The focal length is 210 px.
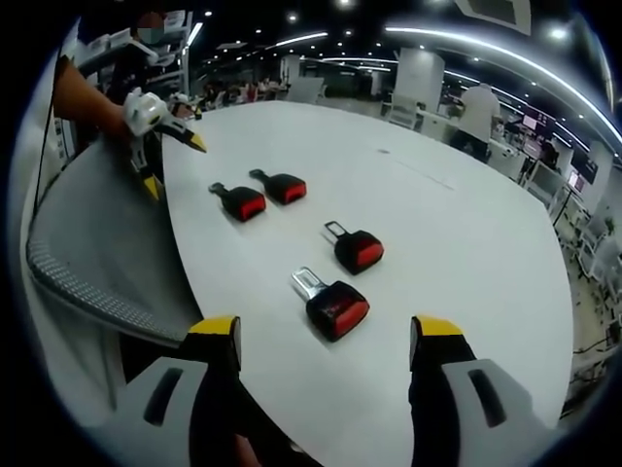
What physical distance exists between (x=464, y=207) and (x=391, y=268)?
14.04 inches

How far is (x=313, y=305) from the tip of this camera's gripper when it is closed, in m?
0.07

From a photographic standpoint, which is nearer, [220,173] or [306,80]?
[220,173]

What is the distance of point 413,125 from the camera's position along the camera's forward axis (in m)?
2.92

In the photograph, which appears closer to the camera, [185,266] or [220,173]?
[185,266]

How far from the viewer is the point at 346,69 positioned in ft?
12.20

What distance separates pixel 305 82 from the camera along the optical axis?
138.5 centimetres

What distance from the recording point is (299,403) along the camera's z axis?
0.14 meters

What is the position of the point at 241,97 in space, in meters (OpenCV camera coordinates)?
(-1.554, -2.784, 3.391)

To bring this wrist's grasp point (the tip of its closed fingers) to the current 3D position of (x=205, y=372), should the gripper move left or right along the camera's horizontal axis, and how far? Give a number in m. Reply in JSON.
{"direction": "left", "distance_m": 0.044}

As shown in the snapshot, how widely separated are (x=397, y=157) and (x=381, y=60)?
4686mm

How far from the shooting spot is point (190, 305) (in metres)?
0.20

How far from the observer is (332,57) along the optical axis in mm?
3828

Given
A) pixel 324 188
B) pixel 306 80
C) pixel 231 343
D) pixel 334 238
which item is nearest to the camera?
pixel 231 343

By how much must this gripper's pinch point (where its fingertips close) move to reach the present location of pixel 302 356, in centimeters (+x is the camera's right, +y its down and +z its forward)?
(-1.8, 5.6, 4.6)

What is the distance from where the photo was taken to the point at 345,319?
0.597 ft

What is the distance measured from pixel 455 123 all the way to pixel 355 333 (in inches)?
147.66

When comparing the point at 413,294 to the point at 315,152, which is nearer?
the point at 413,294

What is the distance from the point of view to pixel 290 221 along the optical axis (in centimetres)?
33.2

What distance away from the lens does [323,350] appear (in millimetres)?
178

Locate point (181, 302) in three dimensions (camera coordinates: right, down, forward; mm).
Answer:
(-161, 82, 197)

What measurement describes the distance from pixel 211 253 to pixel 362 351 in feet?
0.75

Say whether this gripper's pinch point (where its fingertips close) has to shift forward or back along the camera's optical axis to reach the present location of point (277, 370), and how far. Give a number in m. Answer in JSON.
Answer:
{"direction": "forward", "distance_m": 0.033}

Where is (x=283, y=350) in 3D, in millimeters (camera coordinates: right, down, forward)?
(-32, 114, 174)

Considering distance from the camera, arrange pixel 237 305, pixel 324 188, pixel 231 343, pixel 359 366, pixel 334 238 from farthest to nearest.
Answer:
1. pixel 324 188
2. pixel 334 238
3. pixel 237 305
4. pixel 359 366
5. pixel 231 343

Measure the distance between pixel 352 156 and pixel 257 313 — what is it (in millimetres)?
527

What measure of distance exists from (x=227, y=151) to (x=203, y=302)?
0.51 metres
